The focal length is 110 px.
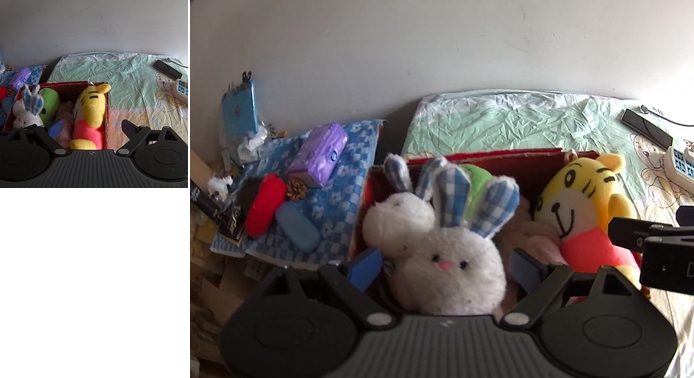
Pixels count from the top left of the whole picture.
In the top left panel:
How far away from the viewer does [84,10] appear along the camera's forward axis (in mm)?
413

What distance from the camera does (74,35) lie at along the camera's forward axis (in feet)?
1.737

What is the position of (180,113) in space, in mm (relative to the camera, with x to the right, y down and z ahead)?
(330, 73, 307)

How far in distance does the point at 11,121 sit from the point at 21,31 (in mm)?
600

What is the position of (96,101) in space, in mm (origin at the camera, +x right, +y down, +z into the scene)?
(4, 14, 212)

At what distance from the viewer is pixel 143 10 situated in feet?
1.175

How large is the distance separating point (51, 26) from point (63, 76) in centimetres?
30.5

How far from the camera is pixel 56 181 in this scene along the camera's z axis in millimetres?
33

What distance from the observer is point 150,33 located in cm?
44.6

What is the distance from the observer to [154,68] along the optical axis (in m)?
0.470

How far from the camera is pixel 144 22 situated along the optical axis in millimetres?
411

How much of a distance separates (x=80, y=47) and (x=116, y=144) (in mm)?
537

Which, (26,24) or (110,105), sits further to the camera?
(26,24)

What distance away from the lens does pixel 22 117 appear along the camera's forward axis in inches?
7.85

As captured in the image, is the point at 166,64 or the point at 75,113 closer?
the point at 75,113

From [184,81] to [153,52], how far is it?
26.4 cm

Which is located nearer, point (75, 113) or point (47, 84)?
point (75, 113)
